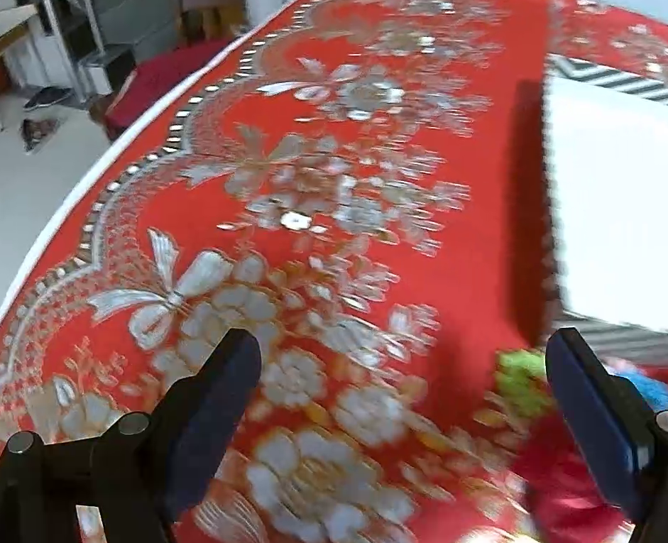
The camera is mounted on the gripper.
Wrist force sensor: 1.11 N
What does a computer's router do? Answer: Forwards data between networks
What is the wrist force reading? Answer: The wrist force sensor reads 1.11 N.
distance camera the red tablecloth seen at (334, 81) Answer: 320 millimetres.
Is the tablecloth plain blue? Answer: No, it is red with a silver and gold floral pattern.
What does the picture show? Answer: A gripper above a table with a patterned floral cover, with a white box-like object with striped edges and some colorful items at the right.
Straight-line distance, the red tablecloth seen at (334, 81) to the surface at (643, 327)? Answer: 278 millimetres.
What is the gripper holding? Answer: Nothing that can be seen
